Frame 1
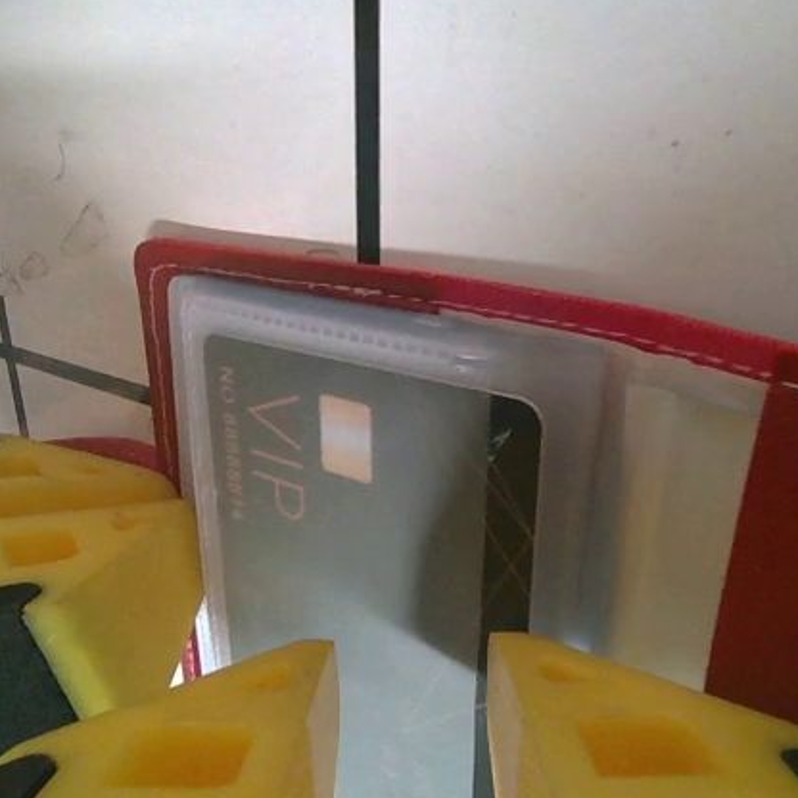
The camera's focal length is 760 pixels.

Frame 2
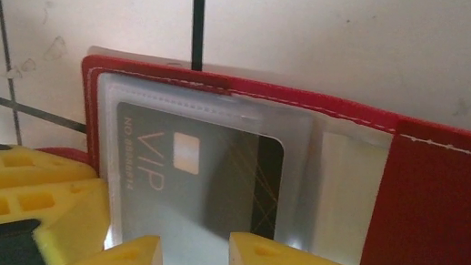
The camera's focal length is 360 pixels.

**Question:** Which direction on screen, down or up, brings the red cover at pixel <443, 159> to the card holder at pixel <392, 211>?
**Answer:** down

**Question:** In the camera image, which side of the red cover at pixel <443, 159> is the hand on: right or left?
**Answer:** left

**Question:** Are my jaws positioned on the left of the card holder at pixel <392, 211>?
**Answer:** Yes

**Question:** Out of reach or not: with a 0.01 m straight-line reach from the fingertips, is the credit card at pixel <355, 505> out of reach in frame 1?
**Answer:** Yes

